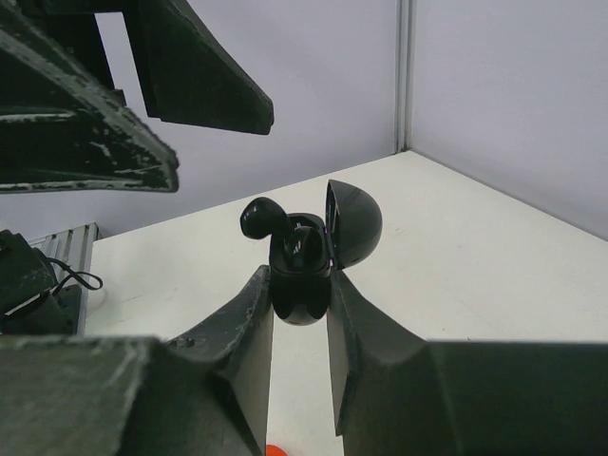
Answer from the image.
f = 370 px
- What's the z-distance of the spot at (x=240, y=168) from the camera?
A. 798 millimeters B. 421 millimeters
- A. 798 millimeters
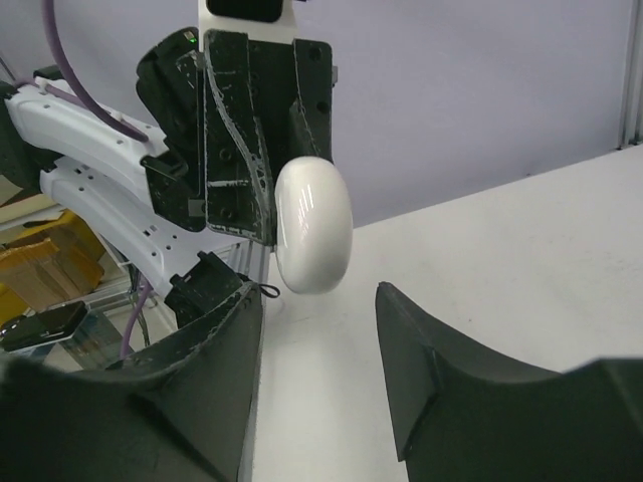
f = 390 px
- What's the z-distance of the spot at (x=508, y=32) from the camera?
A. 636 millimeters B. 363 millimeters
- A. 636 millimeters
